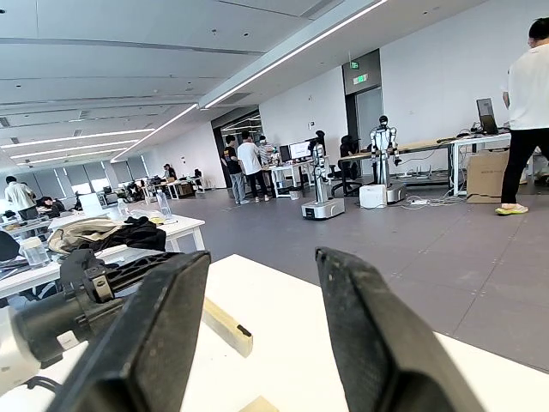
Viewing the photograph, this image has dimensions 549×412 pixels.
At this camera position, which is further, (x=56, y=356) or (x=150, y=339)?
(x=56, y=356)

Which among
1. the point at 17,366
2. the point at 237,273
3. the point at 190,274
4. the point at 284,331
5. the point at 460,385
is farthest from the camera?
the point at 237,273

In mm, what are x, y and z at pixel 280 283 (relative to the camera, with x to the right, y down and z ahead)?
(26, 133, 637)

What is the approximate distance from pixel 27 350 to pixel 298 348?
0.34 m

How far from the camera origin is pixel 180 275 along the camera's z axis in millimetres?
74

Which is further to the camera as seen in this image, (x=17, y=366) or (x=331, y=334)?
(x=17, y=366)

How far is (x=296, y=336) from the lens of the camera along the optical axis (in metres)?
0.46

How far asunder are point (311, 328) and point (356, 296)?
1.416 ft

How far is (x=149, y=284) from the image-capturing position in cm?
6.9

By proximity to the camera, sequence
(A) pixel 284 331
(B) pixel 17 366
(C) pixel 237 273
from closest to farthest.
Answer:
1. (B) pixel 17 366
2. (A) pixel 284 331
3. (C) pixel 237 273

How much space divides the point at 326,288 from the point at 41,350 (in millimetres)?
245

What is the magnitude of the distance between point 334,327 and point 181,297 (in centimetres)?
4.7

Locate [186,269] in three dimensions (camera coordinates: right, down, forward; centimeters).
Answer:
(-2.5, 1.2, 7.8)

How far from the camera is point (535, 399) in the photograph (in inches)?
10.81

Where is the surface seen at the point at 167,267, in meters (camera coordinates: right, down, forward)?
(-0.030, 0.011, 0.076)

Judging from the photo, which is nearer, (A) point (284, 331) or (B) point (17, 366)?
(B) point (17, 366)

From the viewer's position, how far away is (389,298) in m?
0.07

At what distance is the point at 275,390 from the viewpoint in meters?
0.36

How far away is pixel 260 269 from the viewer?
73.3cm

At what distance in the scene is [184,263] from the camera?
8.0cm

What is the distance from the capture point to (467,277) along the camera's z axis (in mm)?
1565

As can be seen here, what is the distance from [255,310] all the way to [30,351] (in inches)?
15.44

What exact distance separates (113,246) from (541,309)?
2029 millimetres
